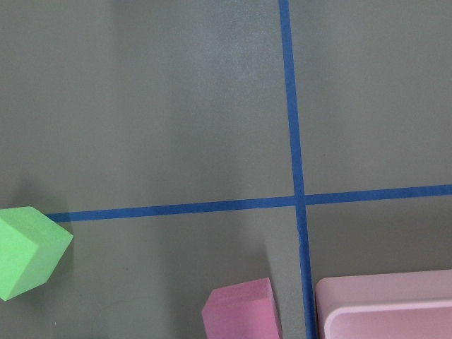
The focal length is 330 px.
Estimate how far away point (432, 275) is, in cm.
29.3
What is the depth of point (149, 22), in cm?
35.5
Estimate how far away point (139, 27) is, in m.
0.356
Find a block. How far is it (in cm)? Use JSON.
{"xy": [35, 243], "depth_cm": 30.0}
